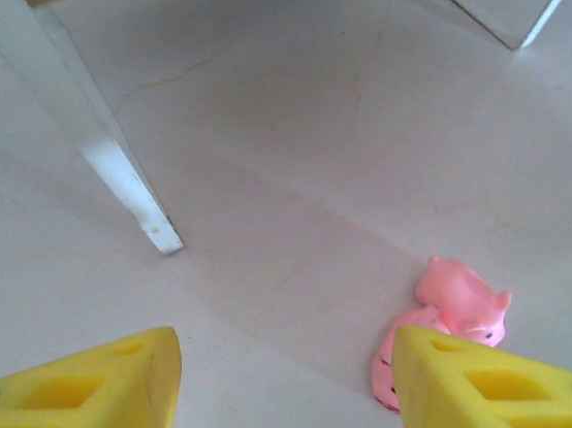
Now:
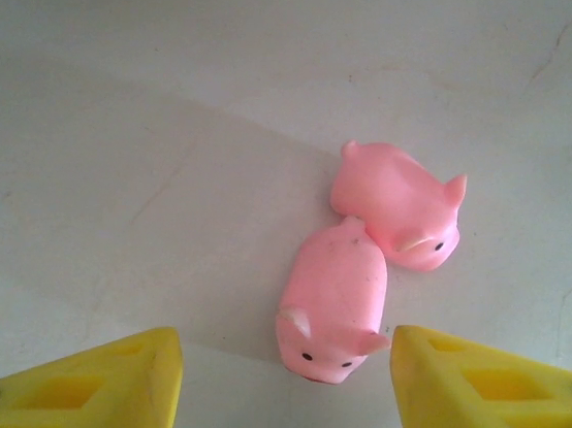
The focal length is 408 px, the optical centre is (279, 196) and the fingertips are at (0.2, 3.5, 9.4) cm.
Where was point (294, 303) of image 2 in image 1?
[386, 353]
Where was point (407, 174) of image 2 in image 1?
[471, 284]
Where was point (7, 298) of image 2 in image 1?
[201, 318]
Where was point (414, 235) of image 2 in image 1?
[472, 324]
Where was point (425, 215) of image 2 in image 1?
[481, 312]
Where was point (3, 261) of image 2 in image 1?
[201, 293]
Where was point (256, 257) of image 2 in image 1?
[361, 321]
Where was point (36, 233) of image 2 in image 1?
[222, 280]
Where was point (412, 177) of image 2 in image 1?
[474, 286]
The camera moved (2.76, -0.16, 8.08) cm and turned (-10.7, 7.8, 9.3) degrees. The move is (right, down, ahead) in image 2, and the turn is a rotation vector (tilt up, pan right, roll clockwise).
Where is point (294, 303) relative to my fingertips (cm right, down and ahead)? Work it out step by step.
In image 1: (386, 353)
Lens distortion: small
With the camera's turn undone = (386, 353) rotated by (10.7, -7.8, -9.3) degrees = (341, 254)
Parallax in y = 254 - 303 = -49 px
Pixels from centre = 254 - 196 = 58 px
Depth = (focal length * move down - pixels from centre * move ahead) / parallax = (408 * (-0.16) - 58 * 8.08) / (-49) = (-65.28 - 468.64) / (-49) = -533.92 / (-49) = 10.9 cm
Right of the camera = (x - centre x) * depth / focal length = (294 - 279) * 10.9 / 408 = 0.4 cm
Down from the camera = (y - centre y) * depth / focal length = (303 - 196) * 10.9 / 408 = 2.9 cm
Offset = (right, down, depth) - fingertips = (0.4, 2.9, 10.9) - (0.2, 3.5, 9.4) = (0.2, -0.6, 1.5) cm
Would the fingertips close on that exact spot? no
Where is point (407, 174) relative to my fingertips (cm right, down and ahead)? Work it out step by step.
In image 1: (471, 284)
Lens distortion: small
With the camera's turn undone = (471, 284) rotated by (10.7, -7.8, -9.3) degrees = (409, 179)
Parallax in y = 179 - 174 = 5 px, too small to triangulate
Depth by eye ≈ 12.5 cm
Right of the camera = (x - centre x) * depth / focal length = (407 - 279) * 12.5 / 408 = 3.9 cm
Down from the camera = (y - centre y) * depth / focal length = (174 - 196) * 12.5 / 408 = -0.7 cm
Offset = (right, down, depth) - fingertips = (3.9, -0.7, 12.5) - (0.2, 3.5, 9.4) = (3.7, -4.2, 3.1) cm
Would the fingertips close on that exact spot? no
